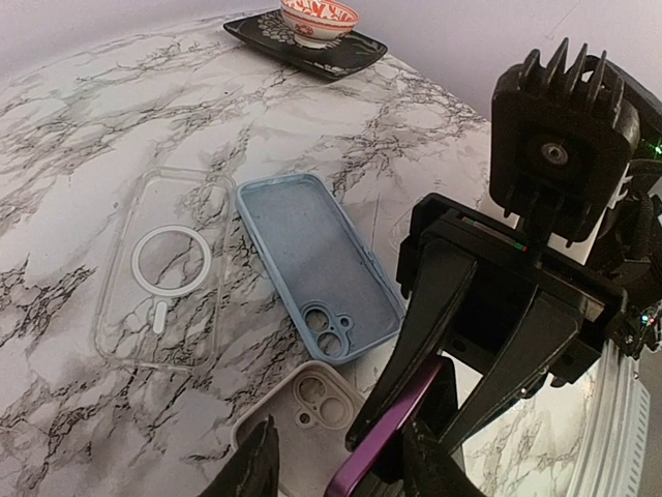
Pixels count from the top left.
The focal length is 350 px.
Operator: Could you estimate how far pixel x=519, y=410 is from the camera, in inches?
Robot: 9.1 in
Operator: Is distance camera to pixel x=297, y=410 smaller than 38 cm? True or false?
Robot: true
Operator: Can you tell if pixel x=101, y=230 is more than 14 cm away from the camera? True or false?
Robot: true
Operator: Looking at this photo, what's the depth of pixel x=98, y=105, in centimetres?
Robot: 27.3 cm
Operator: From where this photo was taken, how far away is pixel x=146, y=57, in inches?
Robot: 13.3 in
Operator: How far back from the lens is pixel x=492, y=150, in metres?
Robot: 0.090 m
